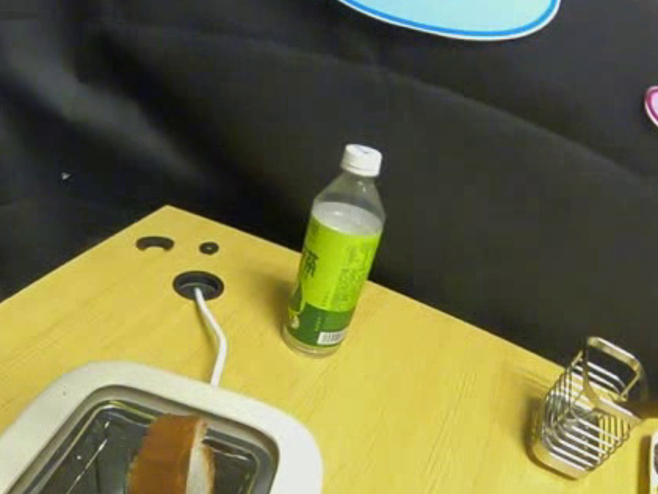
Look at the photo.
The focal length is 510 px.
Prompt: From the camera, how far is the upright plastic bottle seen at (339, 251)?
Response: 43.9 cm.

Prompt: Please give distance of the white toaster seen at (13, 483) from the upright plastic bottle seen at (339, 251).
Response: Straight line: 33.9 cm.

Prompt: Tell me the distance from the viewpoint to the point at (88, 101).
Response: Maybe 67.8 cm.

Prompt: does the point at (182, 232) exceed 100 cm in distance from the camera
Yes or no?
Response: No.

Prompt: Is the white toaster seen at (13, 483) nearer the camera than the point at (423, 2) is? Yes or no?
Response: Yes.

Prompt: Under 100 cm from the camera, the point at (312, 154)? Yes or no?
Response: Yes.

